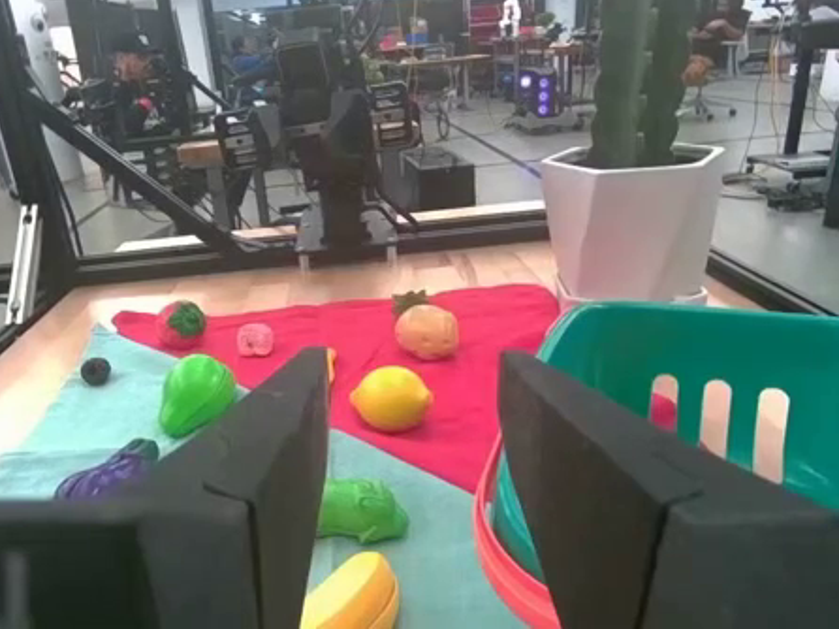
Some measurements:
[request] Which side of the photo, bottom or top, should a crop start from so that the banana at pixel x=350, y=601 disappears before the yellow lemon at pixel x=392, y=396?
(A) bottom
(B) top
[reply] A
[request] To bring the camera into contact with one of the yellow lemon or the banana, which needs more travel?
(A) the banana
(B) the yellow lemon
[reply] B
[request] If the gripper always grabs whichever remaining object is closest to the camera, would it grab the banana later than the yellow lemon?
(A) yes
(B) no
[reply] B
